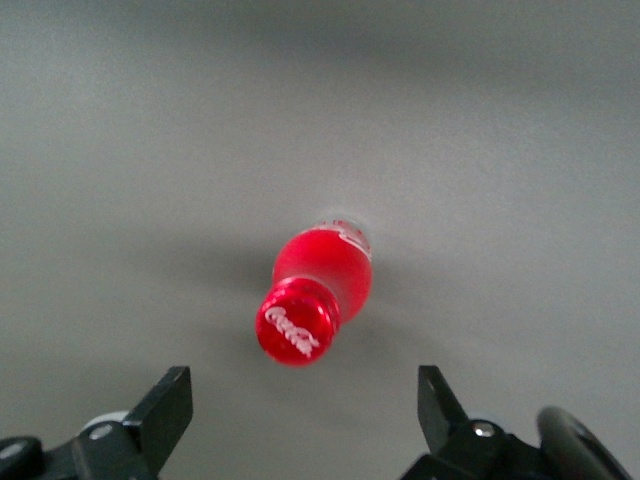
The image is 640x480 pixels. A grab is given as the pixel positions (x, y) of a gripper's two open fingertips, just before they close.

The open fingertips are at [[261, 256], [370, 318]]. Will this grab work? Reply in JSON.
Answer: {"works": true}

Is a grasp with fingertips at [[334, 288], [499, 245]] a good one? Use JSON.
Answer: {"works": false, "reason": "finger_hits_object"}

